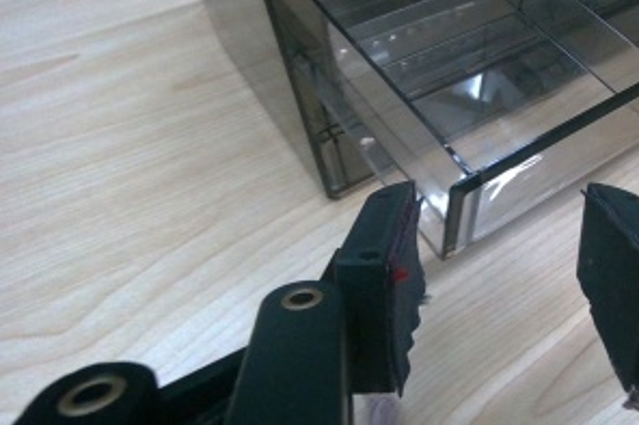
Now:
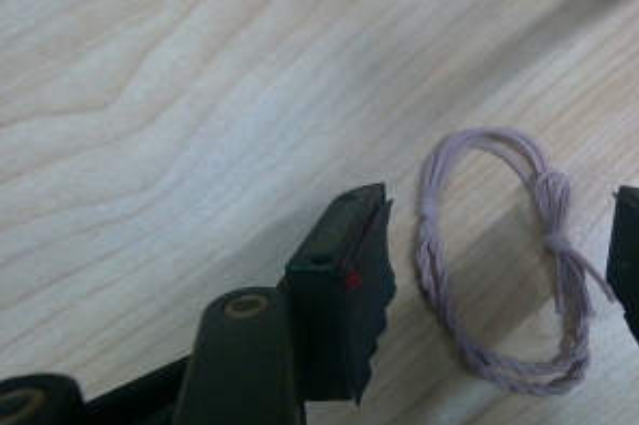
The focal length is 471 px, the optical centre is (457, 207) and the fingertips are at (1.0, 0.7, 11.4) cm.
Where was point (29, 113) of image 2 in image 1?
[6, 336]
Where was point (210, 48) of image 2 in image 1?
[155, 291]
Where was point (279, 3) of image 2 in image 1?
[213, 261]
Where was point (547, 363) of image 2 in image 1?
out of view
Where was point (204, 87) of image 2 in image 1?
[140, 319]
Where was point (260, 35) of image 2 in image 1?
[193, 283]
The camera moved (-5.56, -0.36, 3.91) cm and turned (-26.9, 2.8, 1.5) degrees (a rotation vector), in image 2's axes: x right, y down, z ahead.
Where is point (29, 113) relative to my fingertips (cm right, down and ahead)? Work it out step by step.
Match in image 1: (6, 336)
Lens distortion: small
Without the rotation = (6, 336) rotated by (26.9, -2.8, -1.5) degrees = (-28, 124)
Disparity in x = -28 - 29 = -57 px
Pixels from centre = -28 - 457 = -485 px
Depth = (focal length * move right - pixels from centre * move ahead) / disparity = (471 * (-5.56) - (-485) * 3.91) / (-57) = (-2618.76 - (-1896.35)) / (-57) = -722.41 / (-57) = 12.7 cm
Right of the camera ~ -11.7 cm
Down from the camera ~ -2.6 cm
From the fingertips = (right, down, depth) - fingertips = (-11.7, -2.6, 12.7) - (1.0, 0.7, 11.4) = (-12.7, -3.3, 1.3) cm
Would closing now pinch that exact spot? no
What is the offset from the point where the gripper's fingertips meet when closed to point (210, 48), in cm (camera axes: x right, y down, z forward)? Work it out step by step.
Match in image 1: (155, 291)
Lens distortion: small
Without the rotation = (155, 291) rotated by (26.9, -2.8, -1.5) degrees = (113, 73)
Disparity in x = 113 - 210 = -97 px
Pixels from centre = 113 - 457 = -344 px
Depth = (focal length * move right - pixels from centre * move ahead) / disparity = (471 * (-5.56) - (-344) * 3.91) / (-97) = (-2618.76 - (-1345.04)) / (-97) = -1273.72 / (-97) = 13.1 cm
Right of the camera ~ -7.0 cm
Down from the camera ~ -4.5 cm
From the fingertips = (right, down, depth) - fingertips = (-7.0, -4.5, 13.1) - (1.0, 0.7, 11.4) = (-8.0, -5.2, 1.7) cm
Would closing now pinch that exact spot? no
